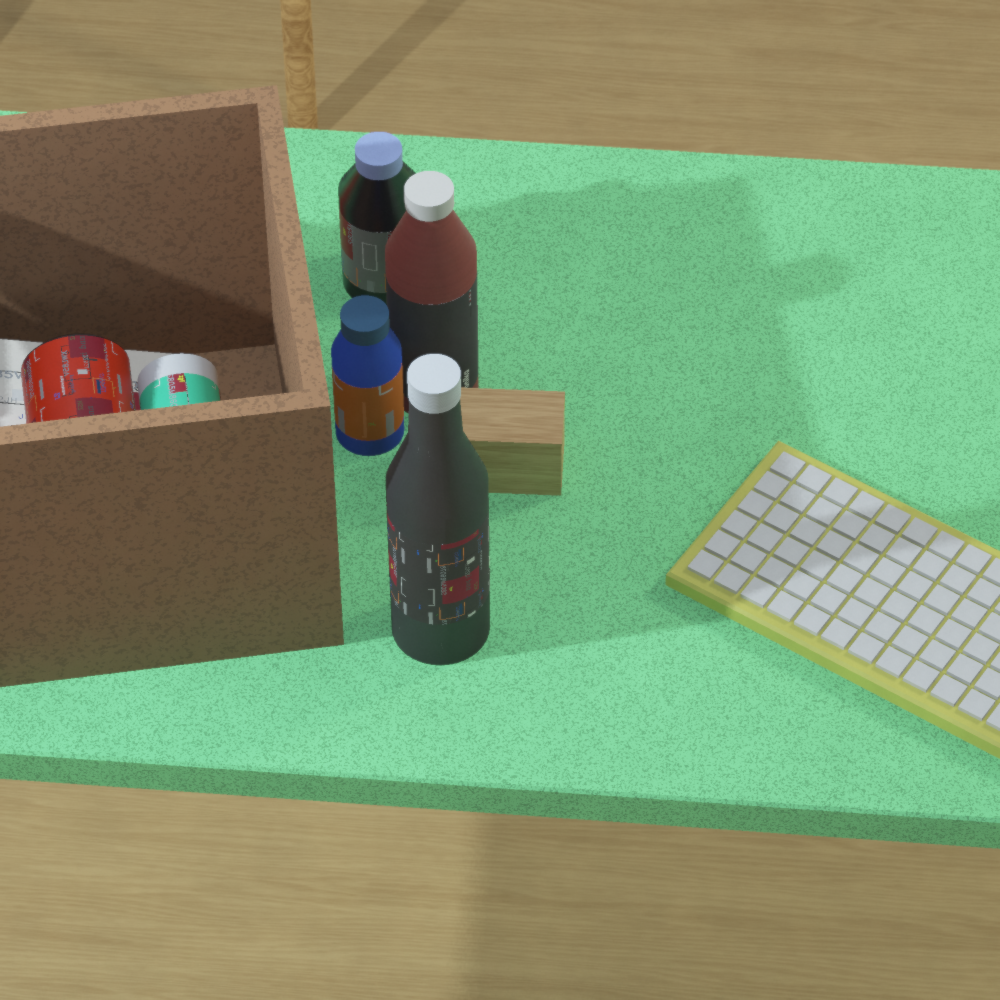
What's the depth to the block @ (517,437)?
2.49 meters
What's the camera depth reading for the bottle @ (367,379)?
2.49 meters
Give me the range from the camera to the surface at (172,505).
2.33 meters
For this image, is the camera closer to the surface at (137,853) or not, when compared with the surface at (407,256)? Write 1 for yes and 0 for no.
0
Can you tell how far the surface at (642,218) is from the camera?
2.68 meters
